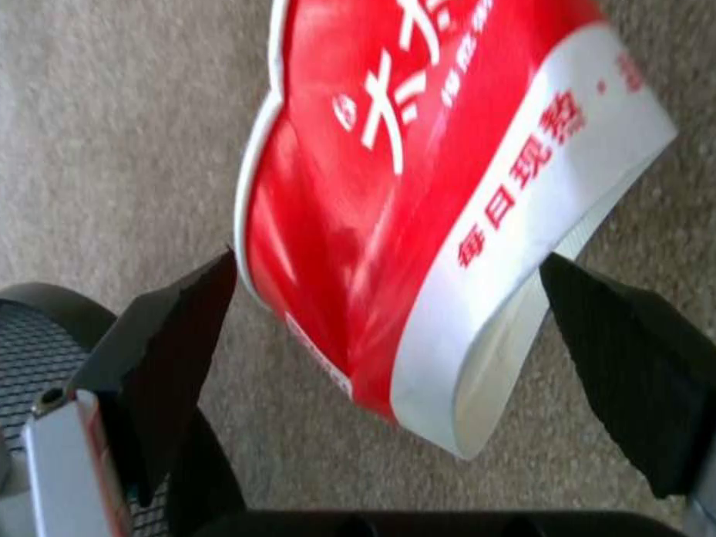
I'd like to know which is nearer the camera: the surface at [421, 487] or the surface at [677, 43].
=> the surface at [677, 43]
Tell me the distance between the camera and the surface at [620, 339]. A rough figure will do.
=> 86mm
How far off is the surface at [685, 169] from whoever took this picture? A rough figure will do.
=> 125mm
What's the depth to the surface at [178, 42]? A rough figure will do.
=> 225mm
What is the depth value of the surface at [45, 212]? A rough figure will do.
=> 300mm
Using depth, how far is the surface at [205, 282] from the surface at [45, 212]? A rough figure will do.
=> 286mm
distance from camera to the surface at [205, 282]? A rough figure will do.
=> 108mm
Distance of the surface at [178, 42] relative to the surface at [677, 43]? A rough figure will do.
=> 242mm
